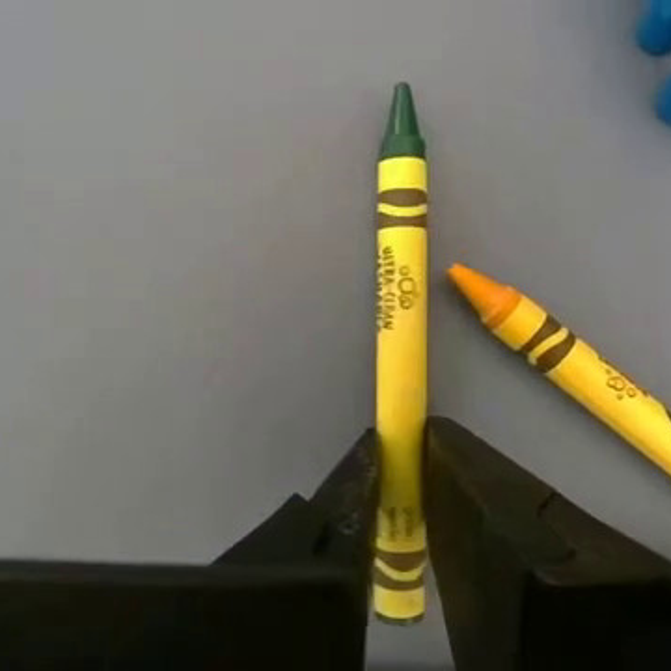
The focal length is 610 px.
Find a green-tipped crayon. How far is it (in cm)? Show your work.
Position in the image: (399, 319)
Endpoints: (399, 84), (399, 621)
Size in the image = 621 - 84 = 537 px
Actual size ~ 8.9 cm
Distance from the camera = focal length * actual size / size in the image = 610 * 8.9 / 537 = 10.1 cm
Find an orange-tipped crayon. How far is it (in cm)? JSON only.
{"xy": [642, 438], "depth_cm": 10.0}
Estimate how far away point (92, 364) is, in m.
0.105
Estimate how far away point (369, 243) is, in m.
0.104
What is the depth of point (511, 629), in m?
0.062
